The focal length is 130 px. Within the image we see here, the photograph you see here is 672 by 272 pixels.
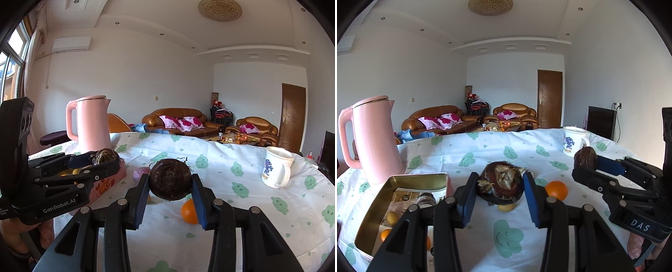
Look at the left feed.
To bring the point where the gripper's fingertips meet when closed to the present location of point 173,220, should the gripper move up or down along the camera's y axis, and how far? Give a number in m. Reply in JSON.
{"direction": "down", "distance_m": 0.096}

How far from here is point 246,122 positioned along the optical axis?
332.1cm

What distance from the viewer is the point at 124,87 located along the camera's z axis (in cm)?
243.4

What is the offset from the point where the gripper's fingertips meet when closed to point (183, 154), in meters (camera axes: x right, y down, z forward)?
(0.050, 0.002, 0.322)

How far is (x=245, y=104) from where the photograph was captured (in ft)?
11.74

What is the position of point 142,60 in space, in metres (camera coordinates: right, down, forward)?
(-0.627, -1.952, 2.496)

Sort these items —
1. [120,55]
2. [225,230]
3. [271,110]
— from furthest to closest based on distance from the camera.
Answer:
[271,110], [120,55], [225,230]

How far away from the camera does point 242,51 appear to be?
253.9 cm

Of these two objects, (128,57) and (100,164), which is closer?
(100,164)

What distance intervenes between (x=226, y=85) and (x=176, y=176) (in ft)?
15.91

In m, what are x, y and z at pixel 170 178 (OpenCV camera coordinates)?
(0.001, 0.029, 0.108)

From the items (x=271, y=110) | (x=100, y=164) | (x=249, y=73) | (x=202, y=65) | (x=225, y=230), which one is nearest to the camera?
(x=225, y=230)

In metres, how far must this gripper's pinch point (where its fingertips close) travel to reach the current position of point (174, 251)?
0.11

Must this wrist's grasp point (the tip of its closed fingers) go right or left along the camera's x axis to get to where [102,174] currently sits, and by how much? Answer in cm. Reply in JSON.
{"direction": "left", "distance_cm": 7.7}

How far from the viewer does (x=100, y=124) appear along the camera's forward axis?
0.42 meters

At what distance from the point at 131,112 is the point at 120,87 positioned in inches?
23.30

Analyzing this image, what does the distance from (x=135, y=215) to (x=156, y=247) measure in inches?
5.09

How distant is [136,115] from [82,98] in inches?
98.65

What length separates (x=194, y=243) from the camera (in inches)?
5.75

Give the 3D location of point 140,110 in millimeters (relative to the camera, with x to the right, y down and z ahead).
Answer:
(-646, -762, 2822)

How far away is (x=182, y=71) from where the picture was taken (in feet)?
10.85

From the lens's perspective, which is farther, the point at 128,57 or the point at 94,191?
the point at 128,57

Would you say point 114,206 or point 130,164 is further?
point 130,164

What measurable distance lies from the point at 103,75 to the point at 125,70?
50.3cm

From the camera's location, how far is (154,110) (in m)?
3.06

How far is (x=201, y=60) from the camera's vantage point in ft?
12.14

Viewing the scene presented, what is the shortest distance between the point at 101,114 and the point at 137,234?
1.352 ft
